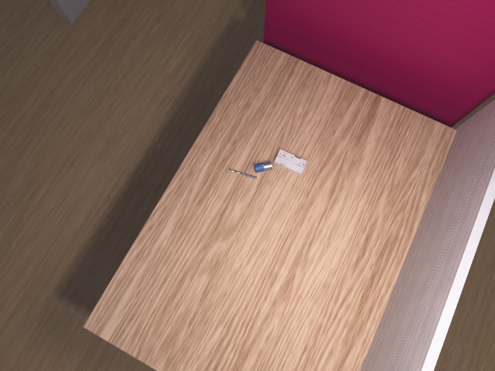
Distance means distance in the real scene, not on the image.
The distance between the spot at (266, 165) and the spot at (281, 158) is 5.0 cm.
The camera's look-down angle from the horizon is 74 degrees.
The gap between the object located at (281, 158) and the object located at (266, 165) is 0.8 cm.
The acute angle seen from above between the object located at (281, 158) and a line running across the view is 25 degrees.
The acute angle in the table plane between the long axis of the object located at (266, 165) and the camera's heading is 77 degrees.
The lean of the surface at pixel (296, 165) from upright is 89 degrees.
